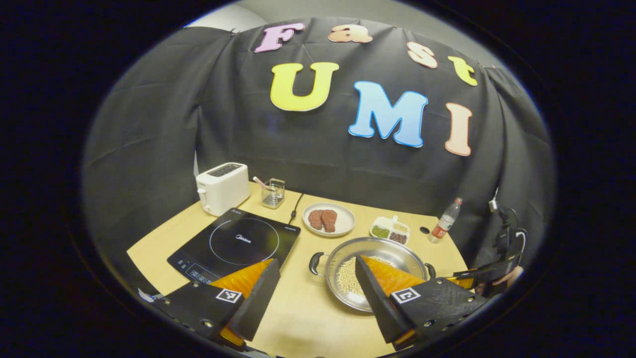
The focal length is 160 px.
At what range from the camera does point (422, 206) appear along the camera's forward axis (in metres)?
0.78

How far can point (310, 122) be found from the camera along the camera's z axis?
74.1cm

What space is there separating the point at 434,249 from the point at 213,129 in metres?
1.42

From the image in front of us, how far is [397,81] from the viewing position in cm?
56.6

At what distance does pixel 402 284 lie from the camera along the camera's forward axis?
0.08 meters

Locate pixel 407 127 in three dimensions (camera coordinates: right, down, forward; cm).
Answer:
(44.4, -30.9, 65.3)

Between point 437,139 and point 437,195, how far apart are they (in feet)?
1.19

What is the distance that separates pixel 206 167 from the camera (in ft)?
3.06

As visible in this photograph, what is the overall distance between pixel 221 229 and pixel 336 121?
2.330 ft

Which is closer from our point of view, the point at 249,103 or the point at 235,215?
the point at 235,215

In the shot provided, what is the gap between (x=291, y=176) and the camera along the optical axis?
0.88 meters

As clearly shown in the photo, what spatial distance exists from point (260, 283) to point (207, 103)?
47.44 inches

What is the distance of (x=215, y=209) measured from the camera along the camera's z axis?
52.4cm

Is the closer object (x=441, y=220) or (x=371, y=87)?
(x=441, y=220)

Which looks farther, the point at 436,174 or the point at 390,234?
the point at 436,174

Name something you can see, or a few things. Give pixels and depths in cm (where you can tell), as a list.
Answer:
- black handle (314, 263): 34.3 cm
- water bottle (444, 221)
- pot (345, 255): 41.6 cm
- black induction cooktop (233, 243): 38.1 cm
- white toaster (222, 188): 53.1 cm
- small wire basket (273, 193)

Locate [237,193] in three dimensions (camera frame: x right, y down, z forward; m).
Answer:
(-0.356, 0.053, 0.634)

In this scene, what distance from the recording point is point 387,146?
717mm
